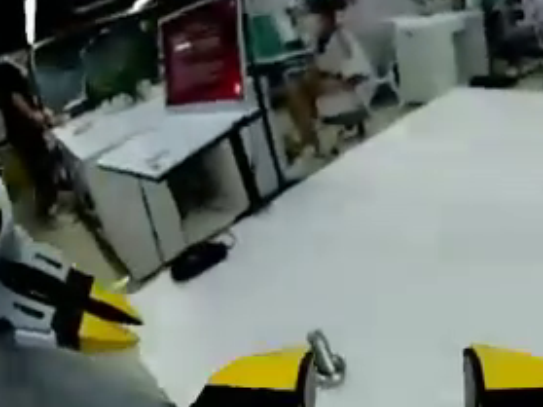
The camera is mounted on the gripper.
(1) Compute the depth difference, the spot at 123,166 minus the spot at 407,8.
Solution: -456.9cm
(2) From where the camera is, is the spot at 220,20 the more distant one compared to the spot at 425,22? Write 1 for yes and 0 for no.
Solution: 0
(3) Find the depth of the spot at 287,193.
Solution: 89.0cm
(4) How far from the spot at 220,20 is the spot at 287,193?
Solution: 40.5cm
